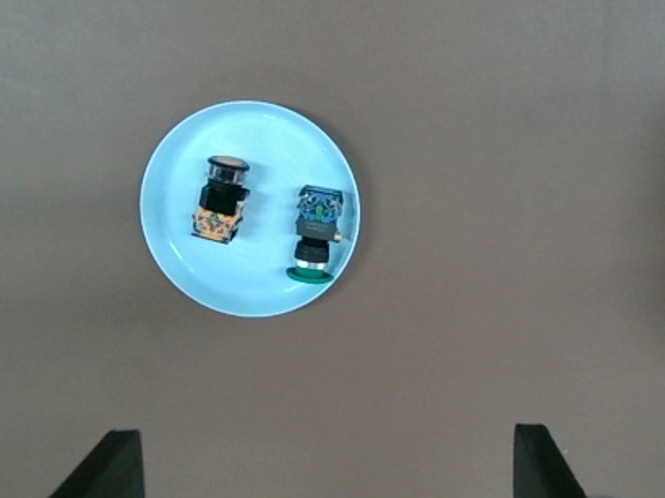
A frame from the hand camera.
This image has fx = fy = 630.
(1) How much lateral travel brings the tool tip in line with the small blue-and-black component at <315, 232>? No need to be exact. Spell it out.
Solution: left: four centimetres
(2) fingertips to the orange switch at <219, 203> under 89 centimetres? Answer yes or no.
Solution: yes
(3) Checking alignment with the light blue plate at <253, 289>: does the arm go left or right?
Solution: left
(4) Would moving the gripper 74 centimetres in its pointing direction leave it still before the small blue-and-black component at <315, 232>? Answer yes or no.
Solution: no
